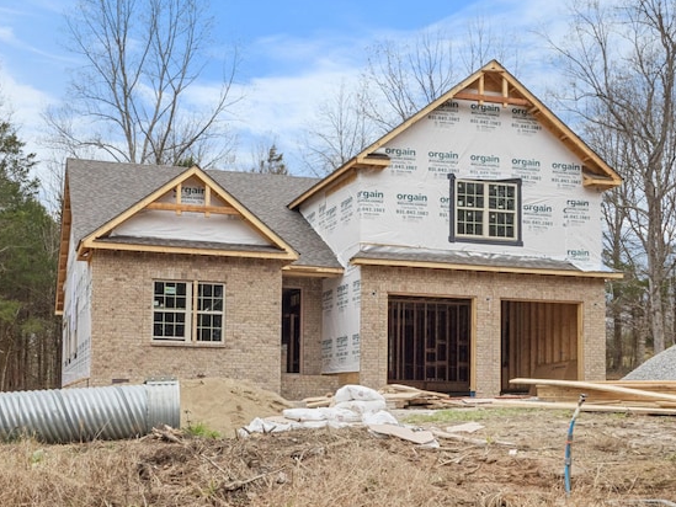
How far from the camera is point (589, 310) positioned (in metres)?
26.2

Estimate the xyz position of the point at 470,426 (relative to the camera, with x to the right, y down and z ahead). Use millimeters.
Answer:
(1825, 2374, 14111)

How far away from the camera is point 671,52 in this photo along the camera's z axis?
3434 centimetres

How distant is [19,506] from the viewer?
9.21 meters

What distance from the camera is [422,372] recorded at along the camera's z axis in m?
30.7

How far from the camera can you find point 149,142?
43623mm

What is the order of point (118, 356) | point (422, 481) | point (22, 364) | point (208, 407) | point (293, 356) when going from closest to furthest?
point (422, 481) → point (208, 407) → point (118, 356) → point (293, 356) → point (22, 364)

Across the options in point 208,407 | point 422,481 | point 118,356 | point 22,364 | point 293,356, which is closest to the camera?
point 422,481

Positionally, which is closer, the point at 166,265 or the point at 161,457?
the point at 161,457

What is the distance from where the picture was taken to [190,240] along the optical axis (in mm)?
23740

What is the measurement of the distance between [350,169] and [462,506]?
17.0 m

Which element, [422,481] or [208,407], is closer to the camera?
[422,481]

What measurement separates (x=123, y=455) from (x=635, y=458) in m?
5.81

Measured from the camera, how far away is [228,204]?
23.9 m

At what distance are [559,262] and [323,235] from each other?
6341mm

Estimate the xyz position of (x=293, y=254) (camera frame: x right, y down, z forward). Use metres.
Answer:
(-1.03, 0.01, 23.86)

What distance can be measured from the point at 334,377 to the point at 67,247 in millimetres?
11224

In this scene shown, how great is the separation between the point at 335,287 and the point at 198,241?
4337 millimetres

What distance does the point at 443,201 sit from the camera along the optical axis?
25664 mm

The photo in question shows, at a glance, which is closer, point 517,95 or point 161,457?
point 161,457

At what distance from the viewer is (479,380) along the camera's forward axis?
25.0 m

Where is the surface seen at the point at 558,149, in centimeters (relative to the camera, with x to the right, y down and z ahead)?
(574, -271, 2678)

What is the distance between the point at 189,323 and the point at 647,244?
70.1 feet
